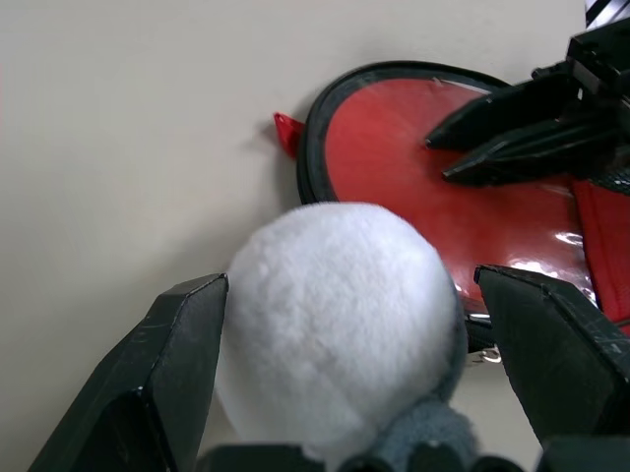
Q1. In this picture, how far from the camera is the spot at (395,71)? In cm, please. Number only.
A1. 22.2

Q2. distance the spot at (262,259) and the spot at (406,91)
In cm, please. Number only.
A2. 16.0

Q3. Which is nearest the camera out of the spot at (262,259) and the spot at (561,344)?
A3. spot at (561,344)

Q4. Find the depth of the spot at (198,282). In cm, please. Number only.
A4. 9.0

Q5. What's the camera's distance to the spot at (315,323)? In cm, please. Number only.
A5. 8.8

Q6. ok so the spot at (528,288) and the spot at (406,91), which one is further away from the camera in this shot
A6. spot at (406,91)

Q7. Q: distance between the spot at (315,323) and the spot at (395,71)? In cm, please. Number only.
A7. 18.3

